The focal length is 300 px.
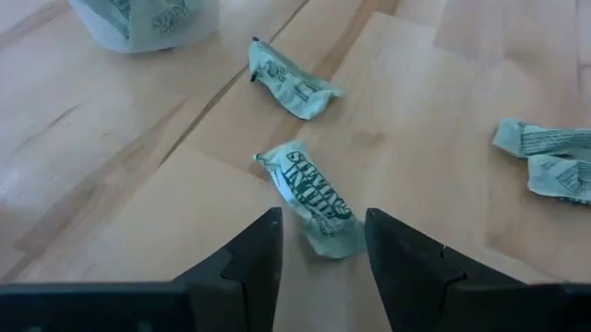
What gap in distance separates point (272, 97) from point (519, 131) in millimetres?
119

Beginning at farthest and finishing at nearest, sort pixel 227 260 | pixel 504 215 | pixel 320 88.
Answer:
pixel 320 88 → pixel 504 215 → pixel 227 260

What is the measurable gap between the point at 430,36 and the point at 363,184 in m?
0.127

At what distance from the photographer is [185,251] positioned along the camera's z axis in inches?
4.14

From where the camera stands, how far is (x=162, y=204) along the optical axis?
0.375 ft

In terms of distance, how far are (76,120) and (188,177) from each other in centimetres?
6.2

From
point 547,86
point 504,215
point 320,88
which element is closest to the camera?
point 504,215

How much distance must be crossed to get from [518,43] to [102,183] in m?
0.250

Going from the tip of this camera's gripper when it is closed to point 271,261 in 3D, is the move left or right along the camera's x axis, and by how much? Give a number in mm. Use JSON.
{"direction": "left", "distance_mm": 17}

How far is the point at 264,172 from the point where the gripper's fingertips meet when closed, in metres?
0.034

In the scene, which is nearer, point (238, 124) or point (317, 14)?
point (238, 124)

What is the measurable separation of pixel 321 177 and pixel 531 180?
92mm

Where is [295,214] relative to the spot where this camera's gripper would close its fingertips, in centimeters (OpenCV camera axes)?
(-1.1, -0.1, 0.6)

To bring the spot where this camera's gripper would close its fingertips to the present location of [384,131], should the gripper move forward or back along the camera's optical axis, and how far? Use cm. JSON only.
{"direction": "forward", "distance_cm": 3.3}

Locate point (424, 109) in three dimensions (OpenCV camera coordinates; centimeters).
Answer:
(6.5, -3.1, 15.3)

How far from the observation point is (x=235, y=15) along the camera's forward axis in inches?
7.42

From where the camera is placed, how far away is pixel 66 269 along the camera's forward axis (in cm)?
9.9

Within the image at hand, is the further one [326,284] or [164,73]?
[164,73]

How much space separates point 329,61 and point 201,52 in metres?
0.072

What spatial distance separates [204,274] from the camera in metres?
0.061

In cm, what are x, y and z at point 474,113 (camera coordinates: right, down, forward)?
(9.1, -2.9, 15.4)

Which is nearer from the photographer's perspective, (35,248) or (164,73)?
(35,248)

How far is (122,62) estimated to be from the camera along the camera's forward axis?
157 mm

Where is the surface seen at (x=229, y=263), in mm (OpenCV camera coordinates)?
(-15, 21, 66)

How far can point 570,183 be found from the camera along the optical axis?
0.121 meters

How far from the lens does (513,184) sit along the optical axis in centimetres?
13.1

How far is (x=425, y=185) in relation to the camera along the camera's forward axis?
128 mm
